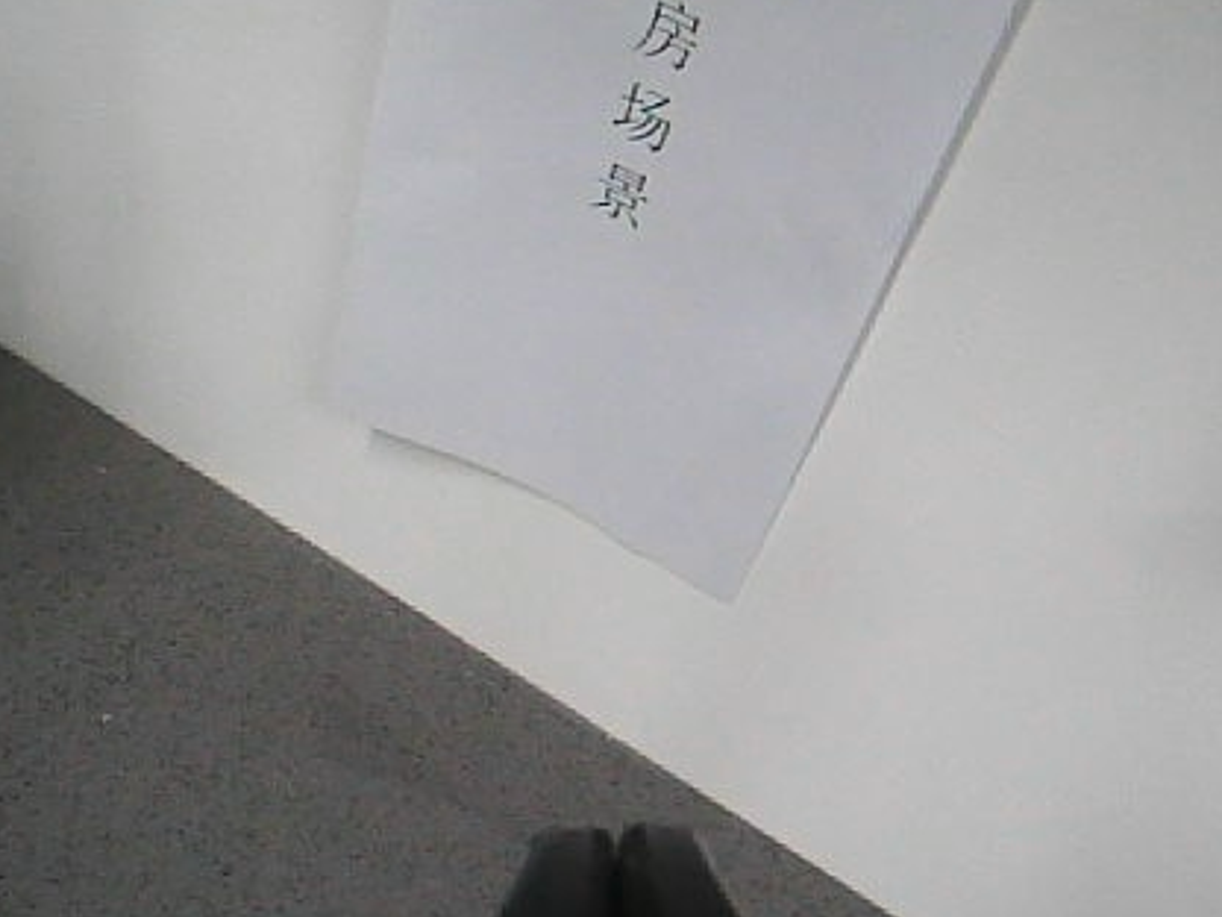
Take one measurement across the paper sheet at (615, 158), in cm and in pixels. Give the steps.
Physical size ≈ 21.2 cm
Opposite edges: (388, 49), (883, 287)
Size in pixels = sqrt((883 - 388)^2 + (287 - 49)^2) = 549 px
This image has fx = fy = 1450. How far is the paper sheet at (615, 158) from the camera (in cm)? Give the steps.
Distance from the camera = focal length * physical size / size in pixels = 1450 * 21.2 / 549 = 56.0 cm
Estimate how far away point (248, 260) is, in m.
0.693
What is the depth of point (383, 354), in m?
0.647
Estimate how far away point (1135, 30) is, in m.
0.453
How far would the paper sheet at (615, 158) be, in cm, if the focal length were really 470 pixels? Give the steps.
Distance from the camera = focal length * physical size / size in pixels = 470 * 21.2 / 549 = 18.1 cm
